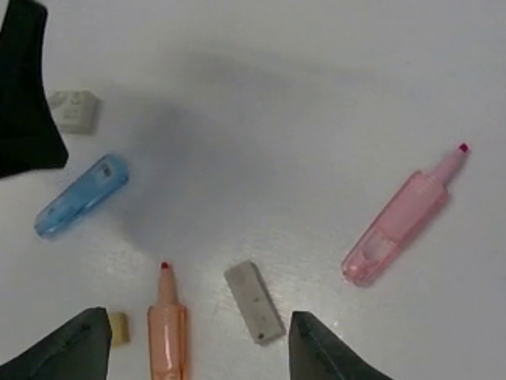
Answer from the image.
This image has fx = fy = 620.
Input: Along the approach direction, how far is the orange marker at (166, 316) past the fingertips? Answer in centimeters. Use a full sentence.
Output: The gripper's remaining advance to be level with the orange marker at (166, 316) is 15.4 cm.
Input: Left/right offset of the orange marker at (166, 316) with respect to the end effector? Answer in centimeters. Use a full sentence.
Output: To line the gripper up with the orange marker at (166, 316), it needs to move 3.2 cm to the left.
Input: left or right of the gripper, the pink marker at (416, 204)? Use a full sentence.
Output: Relative to the gripper, the pink marker at (416, 204) is on the right.
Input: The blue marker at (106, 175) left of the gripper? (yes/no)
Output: yes
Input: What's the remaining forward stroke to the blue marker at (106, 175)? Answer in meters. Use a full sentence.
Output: The forward distance from the fingertips along the gripper's pointing direction to the blue marker at (106, 175) is 0.257 m.
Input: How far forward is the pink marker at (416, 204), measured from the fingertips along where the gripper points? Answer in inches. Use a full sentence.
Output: Depth-wise, along the approach, the pink marker at (416, 204) lies in front of the fingers by 7.5 in.
